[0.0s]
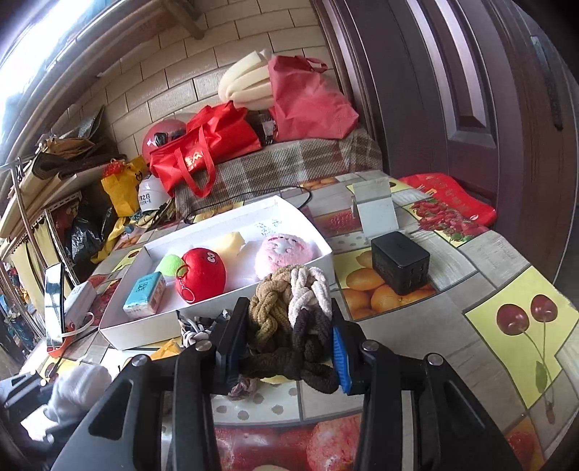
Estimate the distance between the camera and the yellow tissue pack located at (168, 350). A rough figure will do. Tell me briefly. Looks like 17 centimetres.
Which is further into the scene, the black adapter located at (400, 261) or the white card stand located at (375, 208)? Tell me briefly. The white card stand is the more distant one.
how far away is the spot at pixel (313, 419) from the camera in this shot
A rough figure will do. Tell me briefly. Roughly 12 centimetres.
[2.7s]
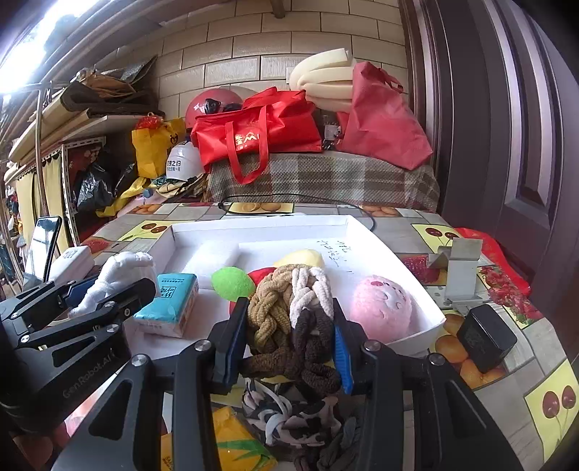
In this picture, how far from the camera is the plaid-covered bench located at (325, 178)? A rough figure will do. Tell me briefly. 62 centimetres, roughly.
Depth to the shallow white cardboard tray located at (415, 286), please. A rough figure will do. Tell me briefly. It's roughly 20 centimetres from the lens.
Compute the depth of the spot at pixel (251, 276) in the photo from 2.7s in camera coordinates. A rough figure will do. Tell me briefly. Depth: 18 centimetres.
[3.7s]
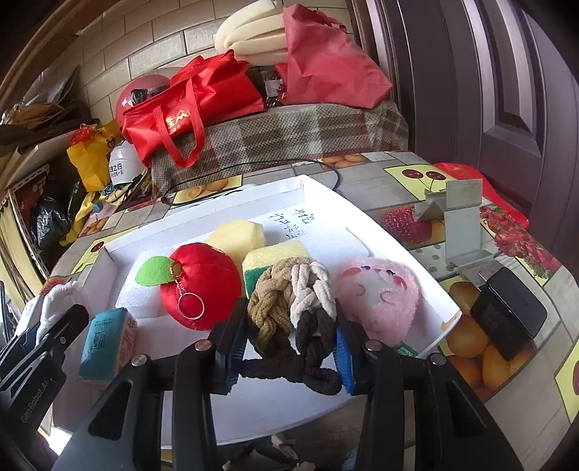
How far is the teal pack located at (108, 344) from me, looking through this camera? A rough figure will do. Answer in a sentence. The camera is 12 centimetres from the teal pack located at (108, 344).
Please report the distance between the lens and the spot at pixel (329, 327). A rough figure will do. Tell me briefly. About 9 centimetres.
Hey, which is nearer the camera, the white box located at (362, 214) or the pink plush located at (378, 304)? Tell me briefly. The pink plush is closer.
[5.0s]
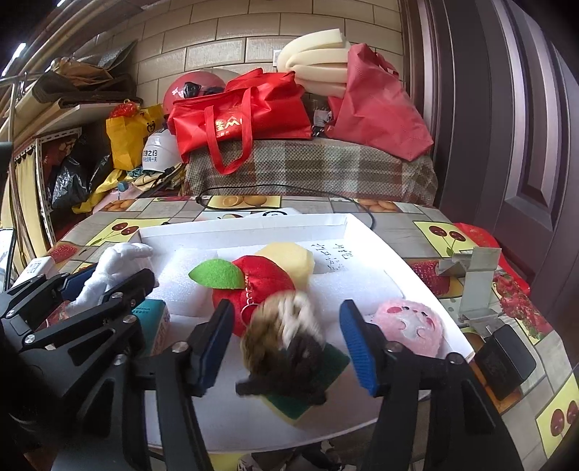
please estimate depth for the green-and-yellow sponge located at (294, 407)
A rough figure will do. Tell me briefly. About 10 centimetres from the camera.
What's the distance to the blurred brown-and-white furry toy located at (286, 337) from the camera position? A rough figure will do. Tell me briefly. Around 11 centimetres.
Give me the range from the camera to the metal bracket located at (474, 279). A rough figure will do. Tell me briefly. 19 centimetres.
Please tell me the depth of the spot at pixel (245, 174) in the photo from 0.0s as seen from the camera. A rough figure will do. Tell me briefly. Its depth is about 70 centimetres.
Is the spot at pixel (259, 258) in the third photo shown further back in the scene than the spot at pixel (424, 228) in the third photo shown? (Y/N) N
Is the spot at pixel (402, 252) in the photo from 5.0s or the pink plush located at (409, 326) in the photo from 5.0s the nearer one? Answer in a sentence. The pink plush located at (409, 326) in the photo from 5.0s is in front.
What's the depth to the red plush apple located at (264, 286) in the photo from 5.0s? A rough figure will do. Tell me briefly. Depth: 16 centimetres.
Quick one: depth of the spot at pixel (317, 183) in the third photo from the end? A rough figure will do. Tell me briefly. 64 centimetres from the camera.
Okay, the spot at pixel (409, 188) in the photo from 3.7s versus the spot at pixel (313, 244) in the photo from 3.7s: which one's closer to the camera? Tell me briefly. Closer: the spot at pixel (313, 244) in the photo from 3.7s
